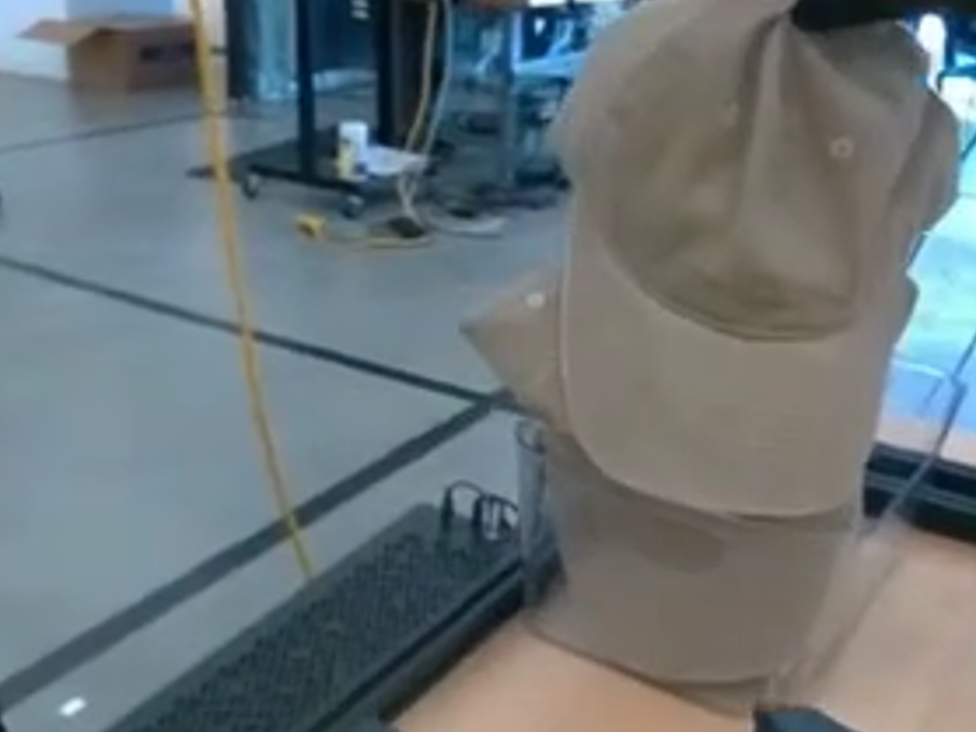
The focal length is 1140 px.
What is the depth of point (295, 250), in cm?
420.1
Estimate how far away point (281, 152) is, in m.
5.04
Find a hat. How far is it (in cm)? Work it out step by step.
Location: (753, 131)
Edges: (650, 491), (796, 31)
Span in pixels = √((796 − 650)² + (491 − 31)²) = 483 px
True span ≈ 19.1 cm
Distance = focal length × true span ÷ span in pixels = 1140 × 19.1 ÷ 483 = 45.1 cm
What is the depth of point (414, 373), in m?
3.22
